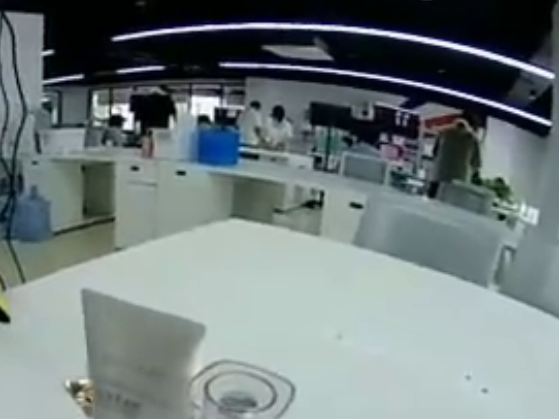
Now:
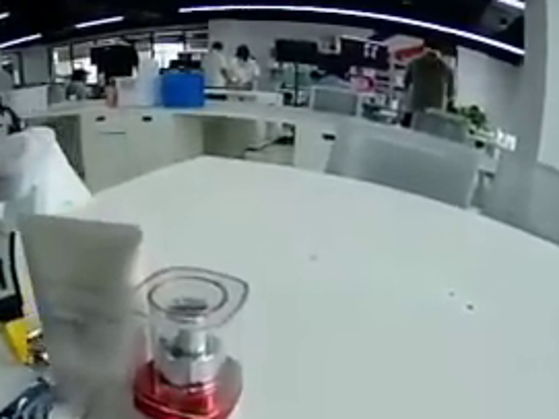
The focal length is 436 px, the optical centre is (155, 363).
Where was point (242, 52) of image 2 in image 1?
[277, 112]
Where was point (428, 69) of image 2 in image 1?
[456, 140]
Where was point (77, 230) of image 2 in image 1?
[145, 319]
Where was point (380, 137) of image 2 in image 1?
[407, 209]
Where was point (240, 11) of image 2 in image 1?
[278, 70]
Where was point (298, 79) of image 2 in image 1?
[329, 143]
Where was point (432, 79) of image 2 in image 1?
[459, 150]
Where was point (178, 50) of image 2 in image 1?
[214, 104]
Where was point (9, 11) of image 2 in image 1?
[54, 48]
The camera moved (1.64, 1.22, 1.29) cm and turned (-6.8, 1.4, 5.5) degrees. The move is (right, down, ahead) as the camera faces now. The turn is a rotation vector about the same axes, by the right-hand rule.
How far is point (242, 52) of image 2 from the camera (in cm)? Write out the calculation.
Match in image 1: (277, 112)
Lens distortion: too large to triangulate
Depth by eye ≈ 434.5 cm
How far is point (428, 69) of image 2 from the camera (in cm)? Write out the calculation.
Match in image 1: (456, 140)
Lens distortion: too large to triangulate
Depth by eye ≈ 233.7 cm
